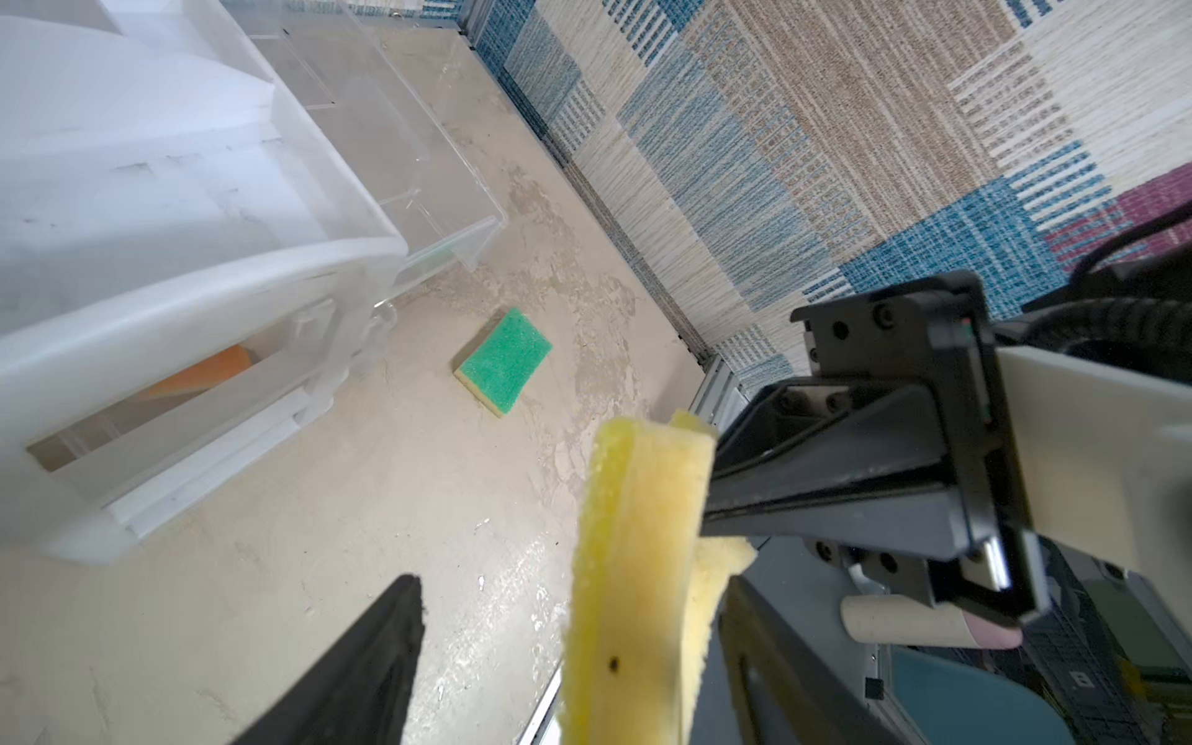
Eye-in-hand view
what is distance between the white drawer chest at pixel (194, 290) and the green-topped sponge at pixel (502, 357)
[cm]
35.9
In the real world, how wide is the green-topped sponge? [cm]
6.6
